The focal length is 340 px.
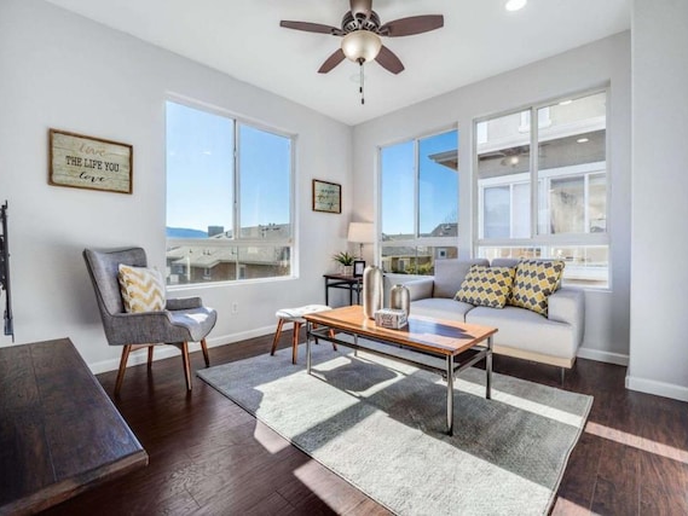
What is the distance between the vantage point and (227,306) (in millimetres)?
3633

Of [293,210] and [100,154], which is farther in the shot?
[293,210]

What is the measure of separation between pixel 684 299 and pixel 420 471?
2149mm

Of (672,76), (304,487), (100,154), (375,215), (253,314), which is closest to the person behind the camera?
(304,487)

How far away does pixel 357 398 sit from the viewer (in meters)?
2.29

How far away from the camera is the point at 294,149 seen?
439cm

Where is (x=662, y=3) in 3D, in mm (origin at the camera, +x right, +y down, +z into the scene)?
(2138, -1715, 2310)

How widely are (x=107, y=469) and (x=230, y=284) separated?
119 inches

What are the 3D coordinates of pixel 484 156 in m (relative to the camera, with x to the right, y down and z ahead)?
(1.58, -1.14, 3.86)

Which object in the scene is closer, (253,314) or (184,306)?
(184,306)

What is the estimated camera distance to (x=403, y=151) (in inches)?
186

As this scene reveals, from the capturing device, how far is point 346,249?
16.4ft

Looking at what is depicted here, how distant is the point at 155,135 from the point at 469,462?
344 cm

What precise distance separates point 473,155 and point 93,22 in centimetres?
371

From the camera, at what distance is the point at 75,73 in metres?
2.68

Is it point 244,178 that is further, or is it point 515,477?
point 244,178

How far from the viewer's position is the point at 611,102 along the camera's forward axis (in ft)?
9.96

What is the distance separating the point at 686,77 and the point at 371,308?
8.40ft

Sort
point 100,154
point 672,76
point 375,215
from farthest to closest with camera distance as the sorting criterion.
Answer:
1. point 375,215
2. point 100,154
3. point 672,76

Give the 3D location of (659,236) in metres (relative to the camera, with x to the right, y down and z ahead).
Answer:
(2.16, -0.15, 2.35)

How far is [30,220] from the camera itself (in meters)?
2.50

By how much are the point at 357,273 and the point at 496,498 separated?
339 centimetres

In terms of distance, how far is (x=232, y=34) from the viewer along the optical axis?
2.91 m
